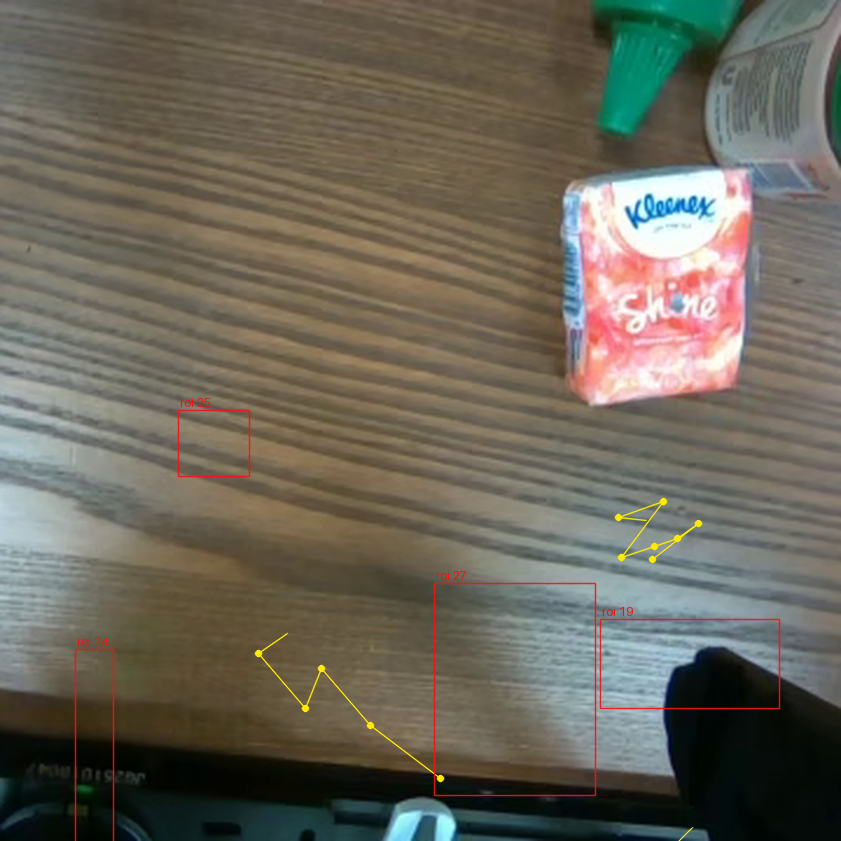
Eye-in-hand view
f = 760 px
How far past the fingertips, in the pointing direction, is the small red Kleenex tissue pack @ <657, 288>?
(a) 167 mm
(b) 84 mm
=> a
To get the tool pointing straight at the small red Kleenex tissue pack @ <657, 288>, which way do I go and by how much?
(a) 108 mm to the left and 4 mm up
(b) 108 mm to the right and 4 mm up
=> b
